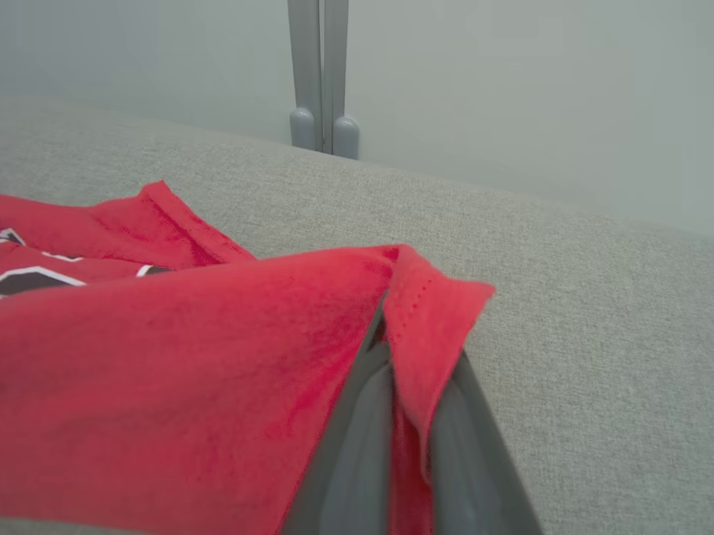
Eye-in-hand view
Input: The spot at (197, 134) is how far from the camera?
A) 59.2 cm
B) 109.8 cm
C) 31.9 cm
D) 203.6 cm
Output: C)
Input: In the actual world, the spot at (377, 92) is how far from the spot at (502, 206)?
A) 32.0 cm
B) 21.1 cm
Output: A)
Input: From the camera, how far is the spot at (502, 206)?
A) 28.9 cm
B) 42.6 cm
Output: A)
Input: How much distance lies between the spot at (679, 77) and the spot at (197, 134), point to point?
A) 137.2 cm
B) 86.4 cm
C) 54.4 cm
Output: C)
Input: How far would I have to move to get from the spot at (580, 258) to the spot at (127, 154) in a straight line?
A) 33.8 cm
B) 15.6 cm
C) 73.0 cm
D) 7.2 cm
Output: A)
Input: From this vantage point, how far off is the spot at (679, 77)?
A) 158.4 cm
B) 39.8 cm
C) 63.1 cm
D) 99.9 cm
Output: B)
